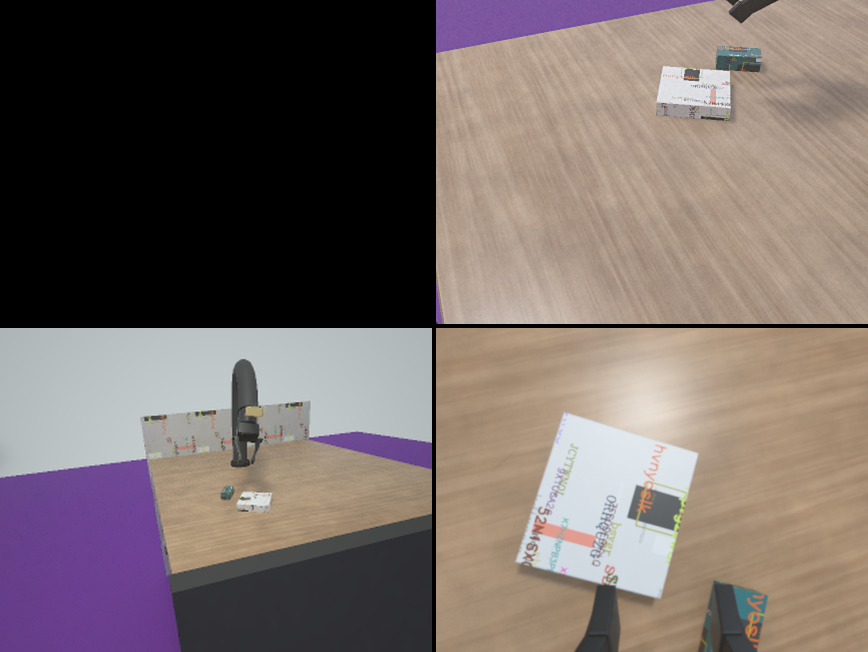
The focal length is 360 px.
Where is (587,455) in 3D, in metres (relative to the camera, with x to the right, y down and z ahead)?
(-0.040, -0.022, 0.229)

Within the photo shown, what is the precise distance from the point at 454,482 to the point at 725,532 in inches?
7.30

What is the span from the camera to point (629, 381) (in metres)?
0.261

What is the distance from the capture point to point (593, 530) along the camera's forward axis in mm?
225

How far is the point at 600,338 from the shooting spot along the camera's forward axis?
0.261 m

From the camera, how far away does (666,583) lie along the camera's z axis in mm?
250

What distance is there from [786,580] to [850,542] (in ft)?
0.192

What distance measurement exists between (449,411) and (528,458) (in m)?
0.059

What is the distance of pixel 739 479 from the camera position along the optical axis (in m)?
0.264

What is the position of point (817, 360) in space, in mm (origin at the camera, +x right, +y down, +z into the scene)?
(130, -102, 282)

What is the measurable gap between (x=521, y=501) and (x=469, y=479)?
0.036 metres

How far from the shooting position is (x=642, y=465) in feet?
0.764

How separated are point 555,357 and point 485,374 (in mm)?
48

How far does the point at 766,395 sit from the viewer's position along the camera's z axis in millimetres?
273

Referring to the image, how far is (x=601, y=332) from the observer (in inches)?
10.30

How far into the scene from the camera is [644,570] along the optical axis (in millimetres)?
227

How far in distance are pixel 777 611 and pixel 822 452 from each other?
0.124 meters

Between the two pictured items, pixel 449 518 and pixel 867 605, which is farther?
pixel 867 605

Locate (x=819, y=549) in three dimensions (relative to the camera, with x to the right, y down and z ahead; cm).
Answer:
(12.4, 4.4, 26.6)
